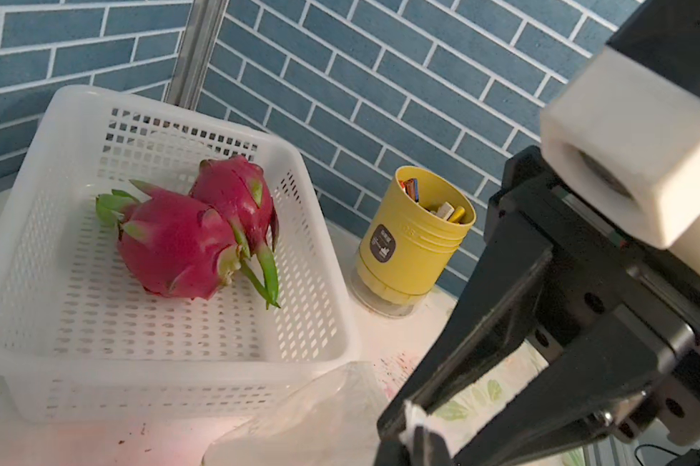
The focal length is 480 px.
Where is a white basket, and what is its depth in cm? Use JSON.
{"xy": [155, 346], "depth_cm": 43.0}
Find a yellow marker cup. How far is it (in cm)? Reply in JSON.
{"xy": [412, 242], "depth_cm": 56.9}
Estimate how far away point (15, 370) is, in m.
0.269
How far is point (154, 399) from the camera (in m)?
0.349
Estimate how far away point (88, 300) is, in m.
0.433
